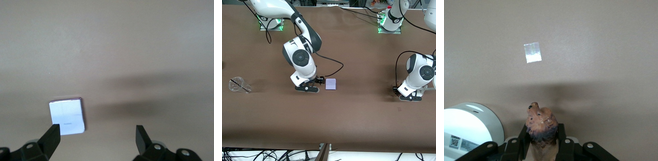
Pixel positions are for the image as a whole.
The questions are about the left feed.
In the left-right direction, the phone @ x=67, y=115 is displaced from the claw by 8 centimeters to the left.
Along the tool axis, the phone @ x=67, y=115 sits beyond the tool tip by 14 centimeters.
